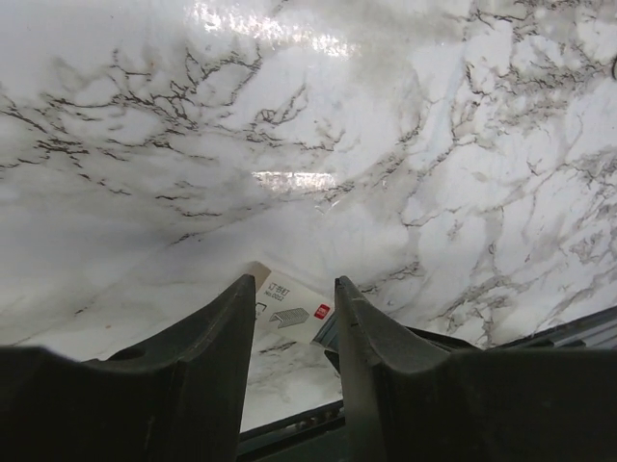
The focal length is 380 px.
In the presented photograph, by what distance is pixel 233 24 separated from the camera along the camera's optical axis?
5.70 inches

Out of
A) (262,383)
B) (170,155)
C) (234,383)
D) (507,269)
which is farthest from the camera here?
(507,269)

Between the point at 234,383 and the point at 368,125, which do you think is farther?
the point at 368,125

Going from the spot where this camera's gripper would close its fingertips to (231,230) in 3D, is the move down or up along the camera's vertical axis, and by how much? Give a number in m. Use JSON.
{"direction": "up", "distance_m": 0.021}

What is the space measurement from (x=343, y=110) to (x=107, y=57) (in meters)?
0.103

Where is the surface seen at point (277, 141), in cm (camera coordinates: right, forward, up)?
(-1.6, 17.4, 4.3)

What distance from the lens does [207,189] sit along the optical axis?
16.7 cm

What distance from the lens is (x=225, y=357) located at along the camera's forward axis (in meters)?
0.096

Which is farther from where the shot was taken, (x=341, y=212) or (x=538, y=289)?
(x=538, y=289)

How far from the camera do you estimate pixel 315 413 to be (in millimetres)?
286

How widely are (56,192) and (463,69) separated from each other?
212 mm

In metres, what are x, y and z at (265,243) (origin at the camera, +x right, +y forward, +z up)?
(-0.023, 0.195, -0.004)

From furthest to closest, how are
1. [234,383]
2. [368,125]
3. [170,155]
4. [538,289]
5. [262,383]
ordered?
1. [538,289]
2. [262,383]
3. [368,125]
4. [170,155]
5. [234,383]

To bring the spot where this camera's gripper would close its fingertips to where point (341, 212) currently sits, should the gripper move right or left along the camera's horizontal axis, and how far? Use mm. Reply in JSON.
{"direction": "right", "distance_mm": 24}

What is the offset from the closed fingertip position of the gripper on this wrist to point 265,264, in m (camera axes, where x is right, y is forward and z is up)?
(-0.018, 0.051, 0.004)

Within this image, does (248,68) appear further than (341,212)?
No

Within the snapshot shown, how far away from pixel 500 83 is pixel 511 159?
63mm

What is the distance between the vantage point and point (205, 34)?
141 mm

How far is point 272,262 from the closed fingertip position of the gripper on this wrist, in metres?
0.055

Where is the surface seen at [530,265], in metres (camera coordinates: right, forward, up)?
(0.214, 0.365, -0.029)

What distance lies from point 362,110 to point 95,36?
4.67 inches

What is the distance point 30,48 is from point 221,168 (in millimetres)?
75

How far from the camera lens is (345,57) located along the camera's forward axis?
174mm

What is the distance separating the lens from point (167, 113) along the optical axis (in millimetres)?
146

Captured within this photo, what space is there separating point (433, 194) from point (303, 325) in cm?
12.0

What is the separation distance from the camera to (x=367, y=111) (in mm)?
193

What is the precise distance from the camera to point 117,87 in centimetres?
13.4
